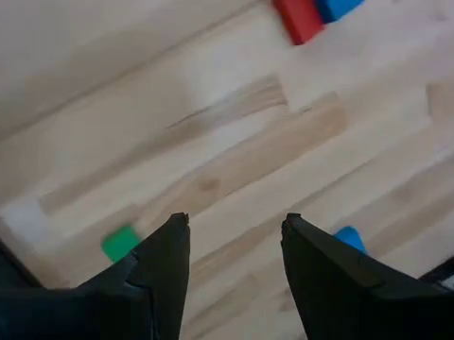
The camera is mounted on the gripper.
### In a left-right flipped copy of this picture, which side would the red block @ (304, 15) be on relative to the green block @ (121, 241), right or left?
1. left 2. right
1

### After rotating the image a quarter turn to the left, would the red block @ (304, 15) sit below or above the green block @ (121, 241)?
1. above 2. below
1

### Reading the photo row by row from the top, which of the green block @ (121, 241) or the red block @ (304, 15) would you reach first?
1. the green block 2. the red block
2

